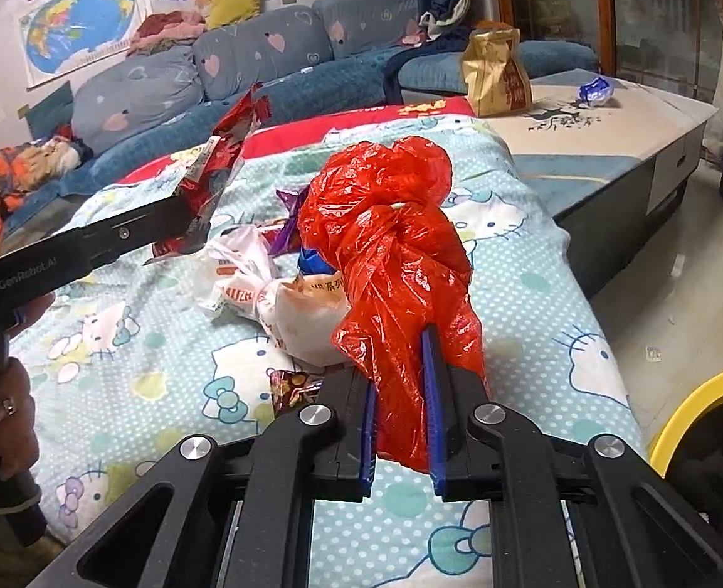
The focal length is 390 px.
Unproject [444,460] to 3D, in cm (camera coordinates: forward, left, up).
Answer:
(7.2, -1.6, -3.4)

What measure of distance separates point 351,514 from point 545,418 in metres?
0.111

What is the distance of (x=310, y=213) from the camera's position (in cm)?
16.2

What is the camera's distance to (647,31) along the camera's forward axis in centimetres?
136.7

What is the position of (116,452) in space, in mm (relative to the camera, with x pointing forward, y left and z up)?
(215, 172, -115)

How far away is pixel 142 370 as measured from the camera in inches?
10.83

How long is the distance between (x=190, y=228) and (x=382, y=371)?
13.4 centimetres

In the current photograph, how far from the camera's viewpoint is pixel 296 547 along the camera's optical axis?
0.167 ft

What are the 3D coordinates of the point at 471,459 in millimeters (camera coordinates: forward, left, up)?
(72, -21, -34)

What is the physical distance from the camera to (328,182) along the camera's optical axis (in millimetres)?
159

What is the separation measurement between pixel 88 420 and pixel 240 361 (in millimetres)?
146

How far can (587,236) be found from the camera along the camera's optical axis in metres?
0.677

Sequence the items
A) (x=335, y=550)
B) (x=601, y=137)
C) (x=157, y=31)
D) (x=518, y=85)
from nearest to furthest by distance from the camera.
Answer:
(x=335, y=550) → (x=601, y=137) → (x=518, y=85) → (x=157, y=31)

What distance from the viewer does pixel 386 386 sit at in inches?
4.15

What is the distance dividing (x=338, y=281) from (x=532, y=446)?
179 mm

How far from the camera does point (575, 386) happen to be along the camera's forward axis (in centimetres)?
19.2

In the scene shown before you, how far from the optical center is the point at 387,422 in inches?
4.10

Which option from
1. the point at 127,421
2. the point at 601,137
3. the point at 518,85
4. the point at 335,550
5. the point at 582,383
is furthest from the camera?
the point at 518,85

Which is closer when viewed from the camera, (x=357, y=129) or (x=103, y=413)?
(x=103, y=413)

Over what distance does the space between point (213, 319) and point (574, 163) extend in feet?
2.405

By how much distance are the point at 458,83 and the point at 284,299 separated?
1720 mm

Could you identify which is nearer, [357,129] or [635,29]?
[357,129]

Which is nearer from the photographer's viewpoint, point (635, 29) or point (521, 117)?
point (521, 117)
